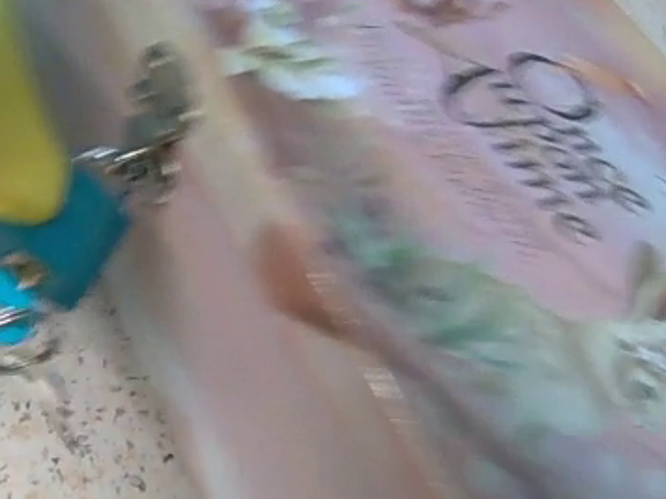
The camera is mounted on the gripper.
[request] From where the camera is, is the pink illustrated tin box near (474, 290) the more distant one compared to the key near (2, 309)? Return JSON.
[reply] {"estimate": true}
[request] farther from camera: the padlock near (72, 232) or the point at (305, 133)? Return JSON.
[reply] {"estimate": "point at (305, 133)"}
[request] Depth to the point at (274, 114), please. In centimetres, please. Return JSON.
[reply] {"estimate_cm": 15.3}
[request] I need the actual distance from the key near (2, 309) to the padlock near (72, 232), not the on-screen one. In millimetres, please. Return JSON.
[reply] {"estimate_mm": 20}
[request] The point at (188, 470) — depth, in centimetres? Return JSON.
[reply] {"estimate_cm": 20.9}
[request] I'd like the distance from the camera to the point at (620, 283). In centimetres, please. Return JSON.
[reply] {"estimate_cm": 17.4}
